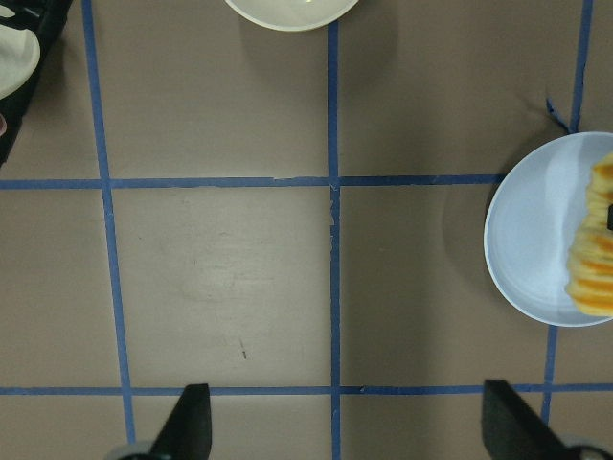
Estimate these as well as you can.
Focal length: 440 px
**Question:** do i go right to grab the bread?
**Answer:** Yep

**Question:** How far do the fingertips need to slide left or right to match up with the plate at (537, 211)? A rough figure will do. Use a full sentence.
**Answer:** Relative to the jaws, the side-to-side position of the plate at (537, 211) is 223 mm right.

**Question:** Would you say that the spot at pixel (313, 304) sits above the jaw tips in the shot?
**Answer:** Yep.

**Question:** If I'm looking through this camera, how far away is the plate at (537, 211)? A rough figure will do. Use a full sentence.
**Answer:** Relative to the camera, the plate at (537, 211) sits at a depth of 462 mm.

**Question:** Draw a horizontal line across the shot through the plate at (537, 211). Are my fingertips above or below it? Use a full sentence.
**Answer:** The fingertips appear below the plate at (537, 211) in the shot.

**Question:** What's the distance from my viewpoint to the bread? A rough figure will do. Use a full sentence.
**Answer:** The camera sees the bread at a depth of 420 mm.

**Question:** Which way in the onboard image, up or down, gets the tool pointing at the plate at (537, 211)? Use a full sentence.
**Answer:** The gripper, to aim squarely at the plate at (537, 211), must move in the image up.

